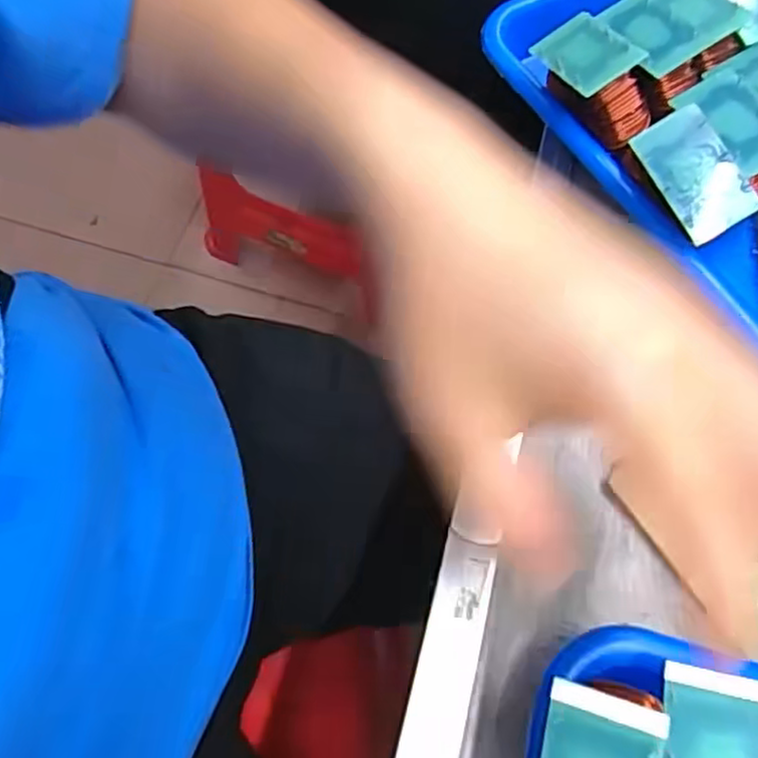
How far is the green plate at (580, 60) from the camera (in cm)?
29.3
